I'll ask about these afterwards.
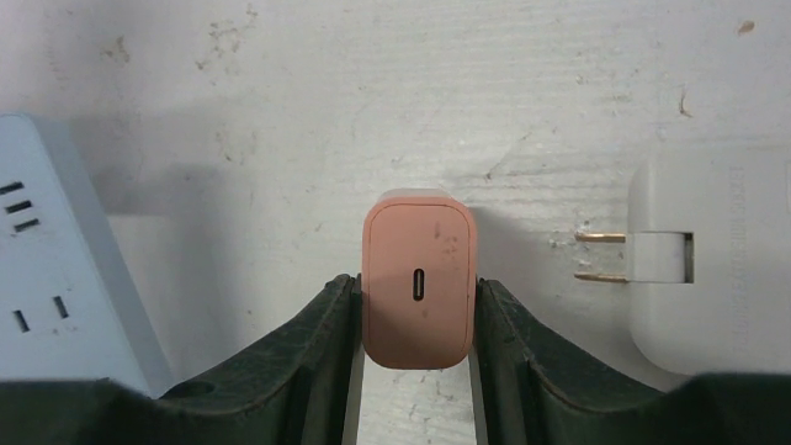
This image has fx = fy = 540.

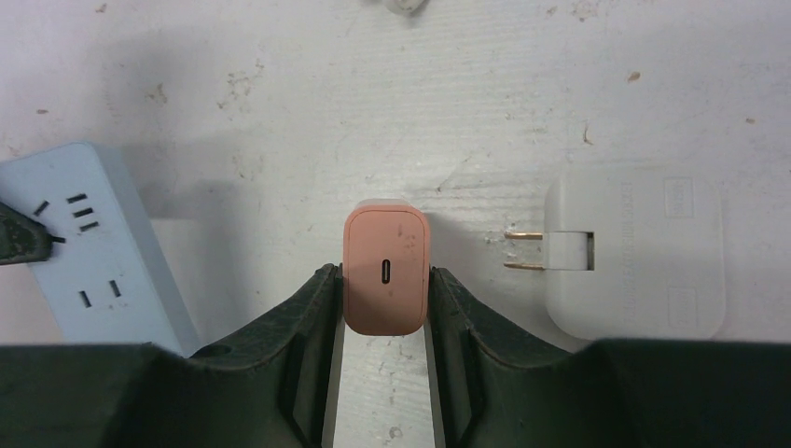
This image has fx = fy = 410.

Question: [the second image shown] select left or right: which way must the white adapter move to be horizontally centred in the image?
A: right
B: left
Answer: A

